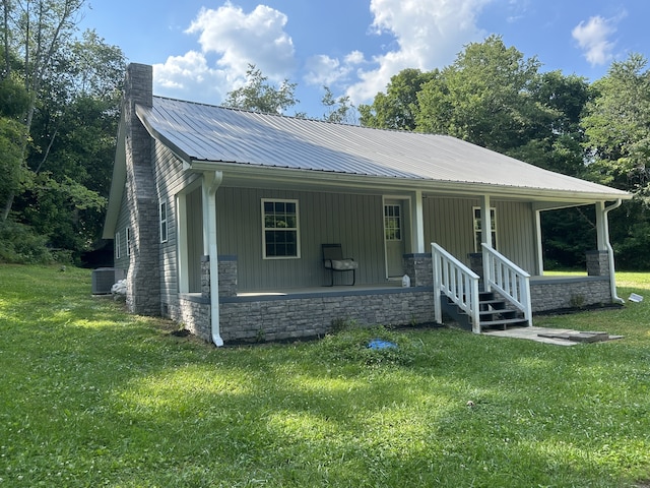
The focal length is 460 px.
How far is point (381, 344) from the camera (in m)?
5.605
